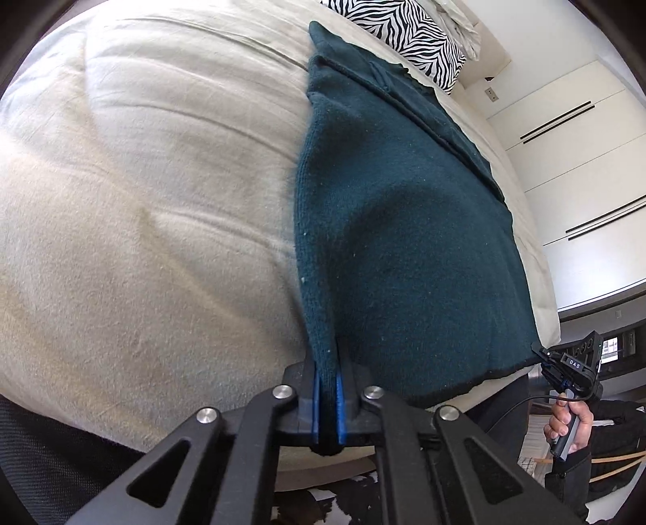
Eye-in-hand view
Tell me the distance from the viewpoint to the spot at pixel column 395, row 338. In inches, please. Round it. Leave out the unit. 5
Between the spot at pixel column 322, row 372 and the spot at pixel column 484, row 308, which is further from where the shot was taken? spot at pixel column 484, row 308
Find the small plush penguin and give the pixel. Not in the image.
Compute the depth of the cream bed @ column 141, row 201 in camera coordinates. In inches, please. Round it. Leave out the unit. 3
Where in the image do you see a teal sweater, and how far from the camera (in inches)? column 403, row 242, 6 inches
